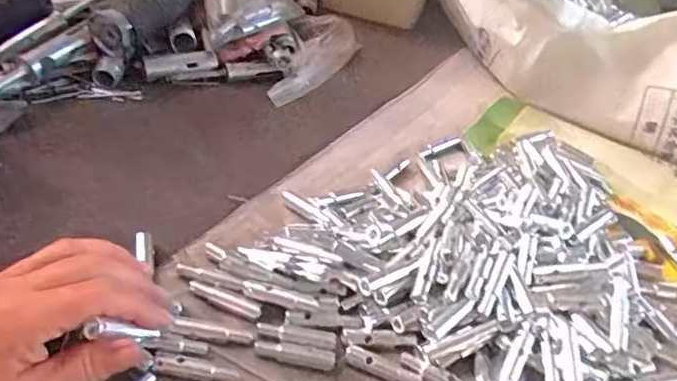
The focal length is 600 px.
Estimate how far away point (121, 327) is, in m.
0.334
